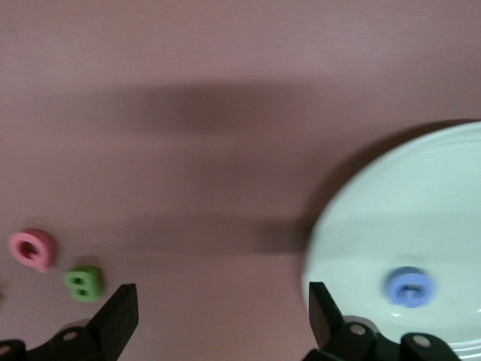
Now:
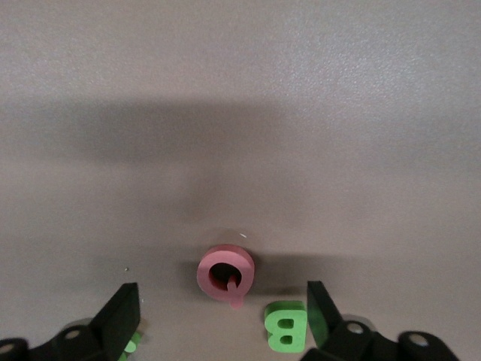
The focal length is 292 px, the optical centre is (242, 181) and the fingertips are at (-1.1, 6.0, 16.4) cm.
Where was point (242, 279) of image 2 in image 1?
[40, 252]
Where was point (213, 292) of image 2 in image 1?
[22, 259]
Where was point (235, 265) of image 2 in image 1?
[31, 242]
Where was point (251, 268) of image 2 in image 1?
[44, 245]
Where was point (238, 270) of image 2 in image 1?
[34, 246]
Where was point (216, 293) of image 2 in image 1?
[24, 260]
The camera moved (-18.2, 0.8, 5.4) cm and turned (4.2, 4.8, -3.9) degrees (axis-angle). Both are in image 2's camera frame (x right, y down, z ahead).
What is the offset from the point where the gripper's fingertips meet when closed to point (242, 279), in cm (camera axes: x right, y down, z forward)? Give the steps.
Same point in image 1: (40, 252)
Lens distortion: small
Corrected for the turn = (40, 252) rotated by (-4.2, -4.8, 3.9) degrees = (-9, 265)
Shift in x = -9 - 242 = -251 px
Pixels from centre = -9 - 242 = -251 px
Depth = (focal length * move right - pixels from centre * move ahead) / shift = (292 * (-18.2) - (-251) * 5.4) / (-251) = (-5314.4 - (-1355.4)) / (-251) = -3959 / (-251) = 15.8 cm
Right of the camera = (x - centre x) * depth / focal length = (242 - 242) * 15.8 / 292 = 0.0 cm
Down from the camera = (y - centre y) * depth / focal length = (279 - 181) * 15.8 / 292 = 5.3 cm
Offset = (right, down, depth) - fingertips = (0.0, 5.3, 15.8) - (-1.1, 6.0, 16.4) = (1.1, -0.7, -0.6) cm
If I closed now, would that point be between the fingertips? yes
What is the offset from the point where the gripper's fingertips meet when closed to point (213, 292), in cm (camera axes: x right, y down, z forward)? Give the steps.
Same point in image 1: (22, 259)
Lens distortion: small
Corrected for the turn = (22, 259) rotated by (-4.2, -4.8, 3.9) degrees = (-31, 271)
Shift in x = -31 - 213 = -244 px
Pixels from centre = -31 - 242 = -273 px
Depth = (focal length * move right - pixels from centre * move ahead) / shift = (292 * (-18.2) - (-273) * 5.4) / (-244) = (-5314.4 - (-1474.2)) / (-244) = -3840.2 / (-244) = 15.7 cm
Right of the camera = (x - centre x) * depth / focal length = (213 - 242) * 15.7 / 292 = -1.6 cm
Down from the camera = (y - centre y) * depth / focal length = (292 - 181) * 15.7 / 292 = 6.0 cm
Offset = (right, down, depth) - fingertips = (-1.6, 6.0, 15.7) - (-1.1, 6.0, 16.4) = (-0.5, 0.0, -0.7) cm
If I closed now, would that point be between the fingertips? yes
